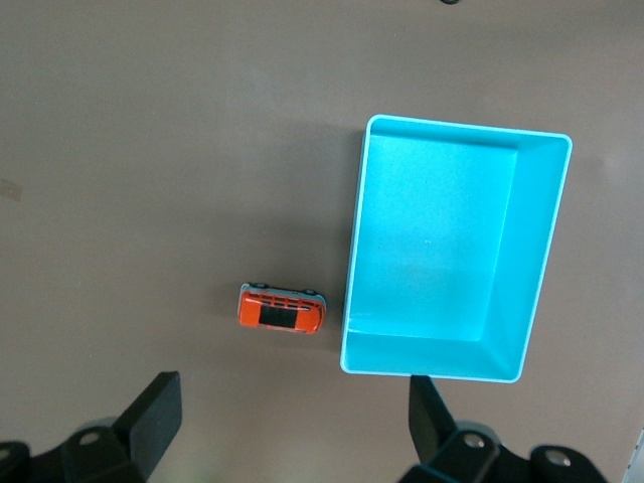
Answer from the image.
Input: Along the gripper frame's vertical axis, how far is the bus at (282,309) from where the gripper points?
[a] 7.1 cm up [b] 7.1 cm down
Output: [b] 7.1 cm down
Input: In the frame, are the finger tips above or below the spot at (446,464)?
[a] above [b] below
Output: [a] above
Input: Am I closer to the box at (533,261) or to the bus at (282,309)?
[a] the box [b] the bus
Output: [b] the bus
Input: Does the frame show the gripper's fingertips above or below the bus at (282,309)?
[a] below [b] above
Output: [a] below
